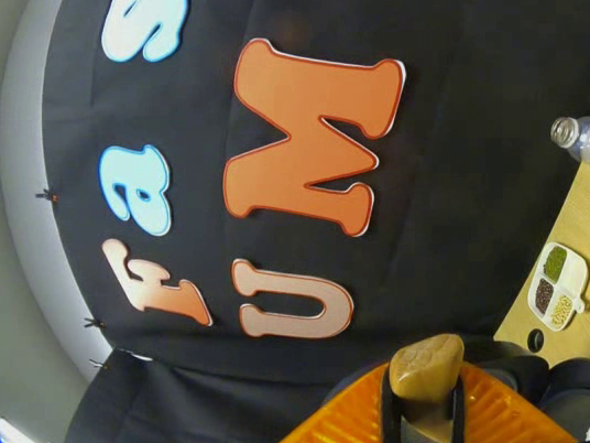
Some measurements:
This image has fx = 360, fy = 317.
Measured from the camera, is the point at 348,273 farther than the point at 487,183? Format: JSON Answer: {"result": true}
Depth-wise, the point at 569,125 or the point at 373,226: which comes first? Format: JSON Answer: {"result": "point at 569,125"}
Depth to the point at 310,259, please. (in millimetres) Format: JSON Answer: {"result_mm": 745}
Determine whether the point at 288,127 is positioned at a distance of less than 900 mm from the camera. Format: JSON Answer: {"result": true}
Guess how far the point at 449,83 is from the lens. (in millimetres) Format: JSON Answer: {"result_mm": 523}
